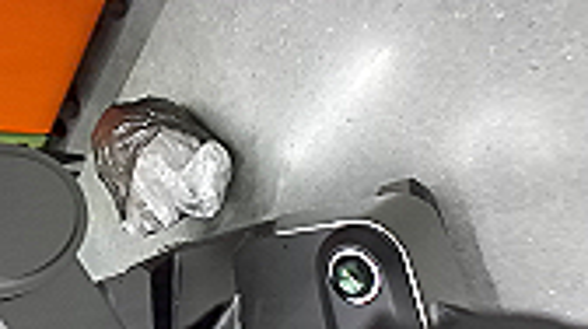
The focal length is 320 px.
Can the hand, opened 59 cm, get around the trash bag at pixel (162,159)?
Yep

